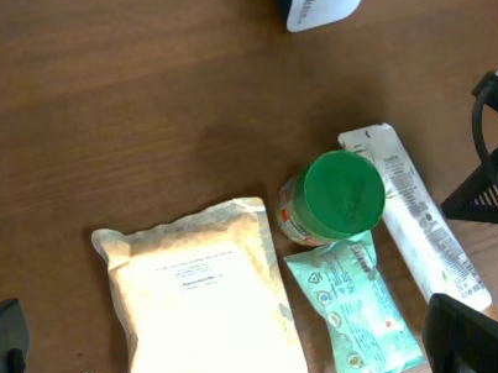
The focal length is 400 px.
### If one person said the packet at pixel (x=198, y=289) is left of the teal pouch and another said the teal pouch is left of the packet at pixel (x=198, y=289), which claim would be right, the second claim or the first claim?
The first claim

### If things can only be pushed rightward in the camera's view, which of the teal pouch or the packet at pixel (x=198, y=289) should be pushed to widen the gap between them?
The teal pouch

